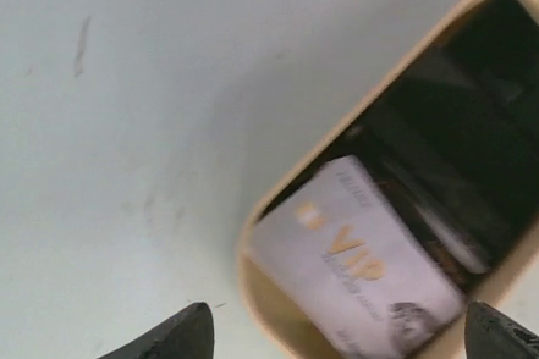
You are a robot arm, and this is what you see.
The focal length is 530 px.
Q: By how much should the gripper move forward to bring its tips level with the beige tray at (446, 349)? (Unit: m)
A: 0.027 meters
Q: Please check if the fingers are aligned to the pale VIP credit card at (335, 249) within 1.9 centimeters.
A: No
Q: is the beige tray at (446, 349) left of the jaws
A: No
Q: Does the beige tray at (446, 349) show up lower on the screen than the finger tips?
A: Yes
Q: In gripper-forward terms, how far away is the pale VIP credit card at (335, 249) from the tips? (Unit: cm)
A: 6.0 centimeters
